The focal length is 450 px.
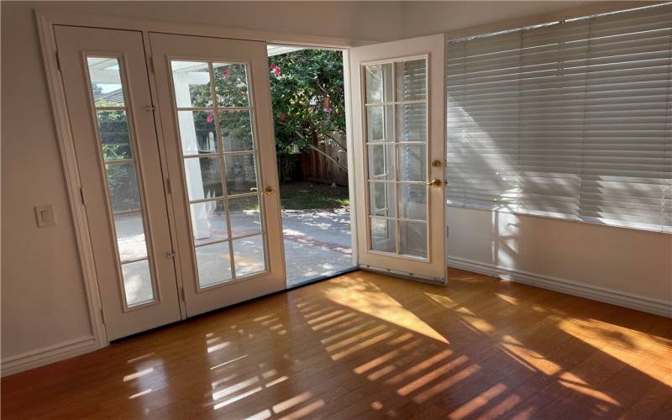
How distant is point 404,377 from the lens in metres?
2.44

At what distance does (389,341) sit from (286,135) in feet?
18.1

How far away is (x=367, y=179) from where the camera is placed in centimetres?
398

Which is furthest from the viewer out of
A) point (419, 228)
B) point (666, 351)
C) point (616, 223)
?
point (419, 228)

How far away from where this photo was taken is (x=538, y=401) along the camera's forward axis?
2.19 m

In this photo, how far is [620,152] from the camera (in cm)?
305

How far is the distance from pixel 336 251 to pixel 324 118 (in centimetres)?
306

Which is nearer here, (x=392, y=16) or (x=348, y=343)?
(x=348, y=343)

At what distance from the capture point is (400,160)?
3.78 metres

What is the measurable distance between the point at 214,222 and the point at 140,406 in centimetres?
138

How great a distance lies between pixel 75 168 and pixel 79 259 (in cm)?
58

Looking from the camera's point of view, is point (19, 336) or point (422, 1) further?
point (422, 1)

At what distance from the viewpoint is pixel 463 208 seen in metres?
4.03

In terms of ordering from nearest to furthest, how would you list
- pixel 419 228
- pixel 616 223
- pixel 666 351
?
1. pixel 666 351
2. pixel 616 223
3. pixel 419 228

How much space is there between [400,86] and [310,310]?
1949 mm

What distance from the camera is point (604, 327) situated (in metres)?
2.90

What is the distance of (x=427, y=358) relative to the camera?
8.62ft

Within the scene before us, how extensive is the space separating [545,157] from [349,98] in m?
1.68

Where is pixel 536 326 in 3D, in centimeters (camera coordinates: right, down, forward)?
(132, 77, 295)

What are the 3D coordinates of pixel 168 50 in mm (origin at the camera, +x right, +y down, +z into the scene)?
(-1117, -1061, 2975)

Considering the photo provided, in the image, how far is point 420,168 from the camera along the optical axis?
368cm

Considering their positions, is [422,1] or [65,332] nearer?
[65,332]

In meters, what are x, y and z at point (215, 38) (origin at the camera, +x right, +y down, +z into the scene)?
(-0.85, -1.21, 3.14)
